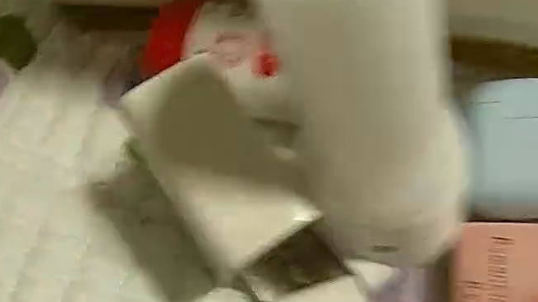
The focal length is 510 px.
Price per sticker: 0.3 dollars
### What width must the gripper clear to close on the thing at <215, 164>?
3 centimeters

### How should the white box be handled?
Grip it gently by its sides so it isn't crushed.

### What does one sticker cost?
0.3 dollars

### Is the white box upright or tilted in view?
The white box is tilted in view.

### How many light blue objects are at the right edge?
There is one light blue object at the right edge.

